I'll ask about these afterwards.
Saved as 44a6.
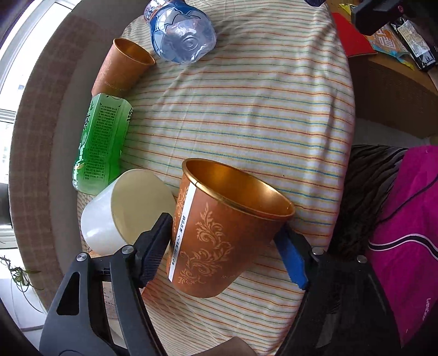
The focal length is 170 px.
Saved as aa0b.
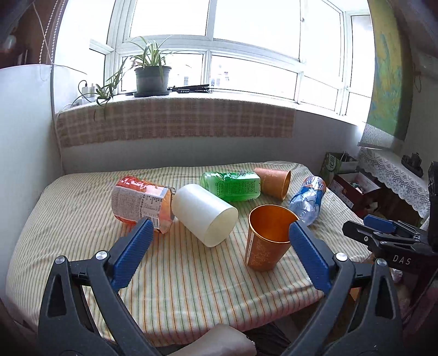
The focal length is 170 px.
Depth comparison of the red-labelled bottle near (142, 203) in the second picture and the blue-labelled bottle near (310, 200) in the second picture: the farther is the blue-labelled bottle.
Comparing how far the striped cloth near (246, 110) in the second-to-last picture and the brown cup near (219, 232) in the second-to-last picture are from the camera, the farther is the striped cloth.
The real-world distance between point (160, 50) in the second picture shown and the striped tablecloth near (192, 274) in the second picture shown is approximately 130.7 cm.
